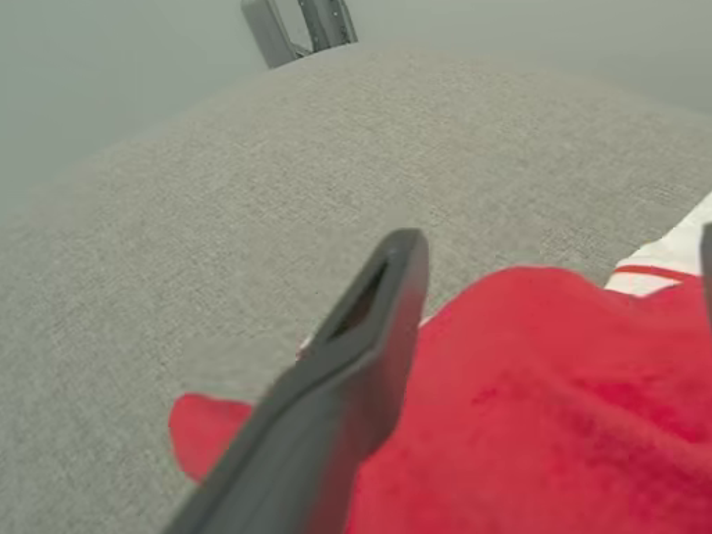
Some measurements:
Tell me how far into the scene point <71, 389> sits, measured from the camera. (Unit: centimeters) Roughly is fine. About 31 centimeters.
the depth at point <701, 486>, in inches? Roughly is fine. Roughly 6 inches from the viewpoint.
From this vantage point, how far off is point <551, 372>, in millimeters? The camera is 173 millimeters from point <551, 372>.
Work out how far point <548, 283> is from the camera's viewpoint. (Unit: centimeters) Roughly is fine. Somewhere near 20 centimeters.
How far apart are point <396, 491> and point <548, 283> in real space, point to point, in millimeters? 69 millimeters
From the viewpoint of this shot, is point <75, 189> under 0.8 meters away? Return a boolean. true
